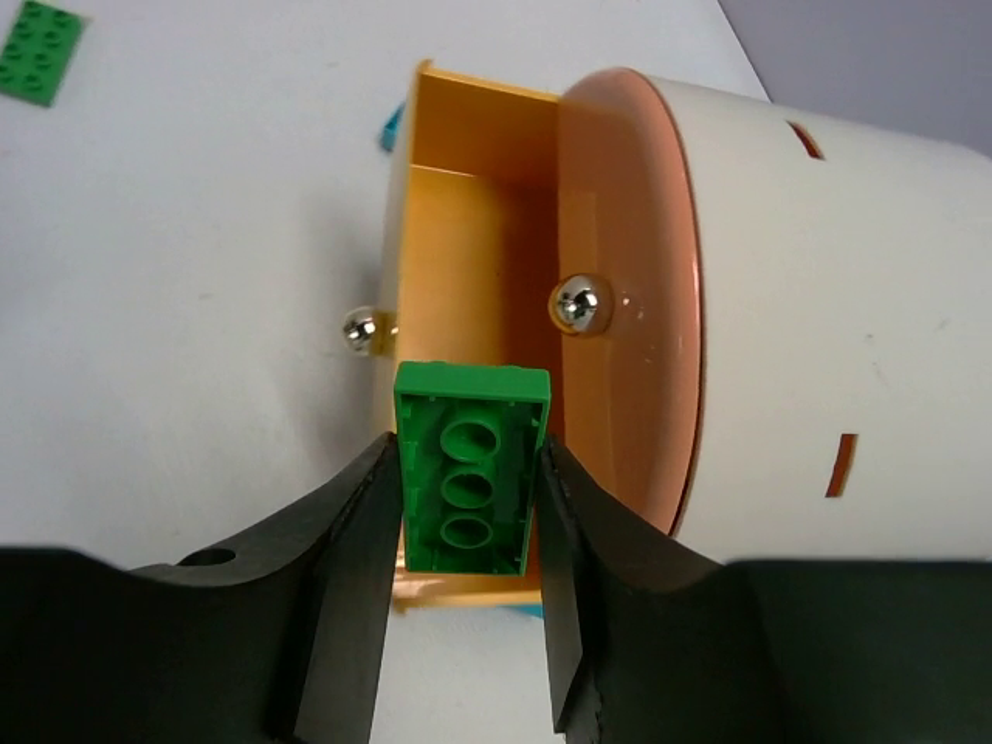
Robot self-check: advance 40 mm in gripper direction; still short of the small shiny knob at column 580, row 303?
yep

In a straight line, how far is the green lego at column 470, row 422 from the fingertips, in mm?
Around 21 mm, I'd say.

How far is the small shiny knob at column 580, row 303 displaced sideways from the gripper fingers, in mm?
Estimate: 35 mm right.

